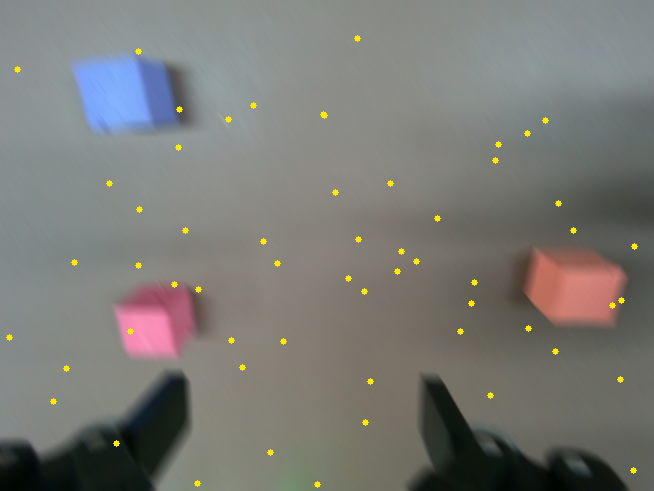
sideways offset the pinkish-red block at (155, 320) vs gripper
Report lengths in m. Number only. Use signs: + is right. -0.19
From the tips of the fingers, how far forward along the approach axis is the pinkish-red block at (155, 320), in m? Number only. 0.27
